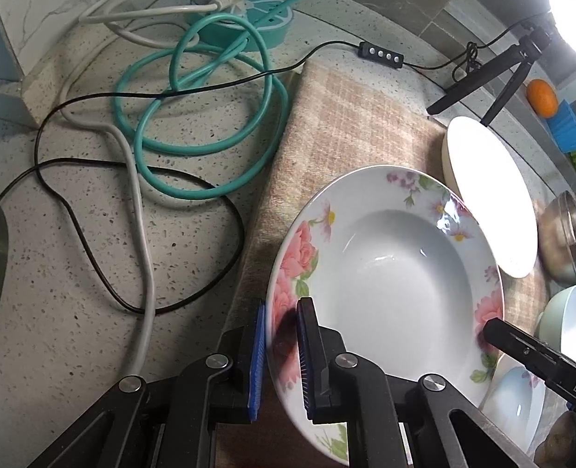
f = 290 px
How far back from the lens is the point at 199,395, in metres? Its depth is about 0.063 m.
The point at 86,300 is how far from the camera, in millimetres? Depth: 152 mm.
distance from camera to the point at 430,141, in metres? Roughly 0.255 m.
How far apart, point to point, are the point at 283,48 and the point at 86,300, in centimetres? 30.9 cm
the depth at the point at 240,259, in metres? I'd say 0.191 m.
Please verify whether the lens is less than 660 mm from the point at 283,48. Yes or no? Yes.
